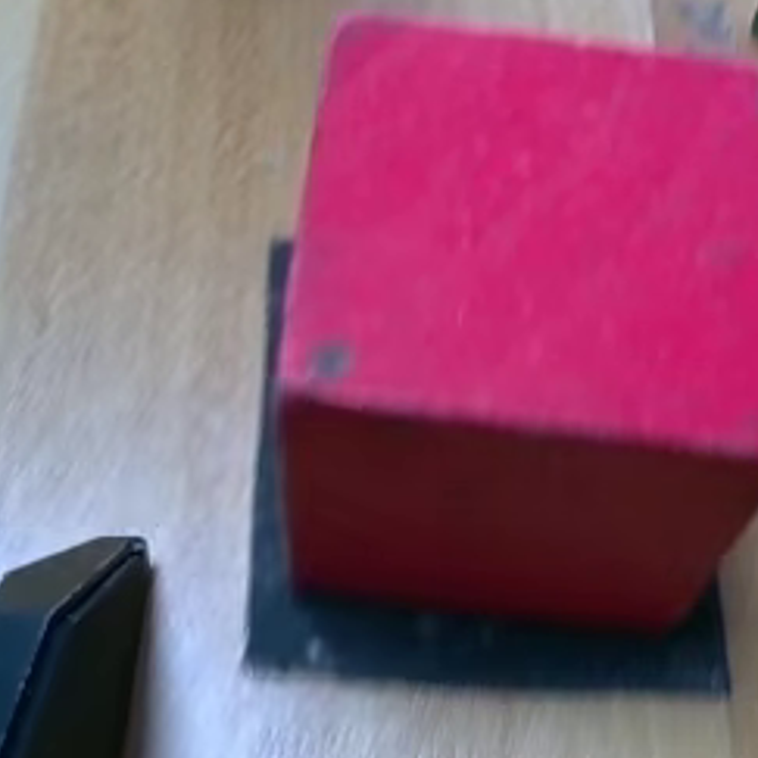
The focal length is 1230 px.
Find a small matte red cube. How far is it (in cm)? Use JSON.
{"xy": [534, 372], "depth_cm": 9.3}
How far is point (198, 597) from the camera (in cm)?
12.6
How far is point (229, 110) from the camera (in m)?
0.153
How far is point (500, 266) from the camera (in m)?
0.097
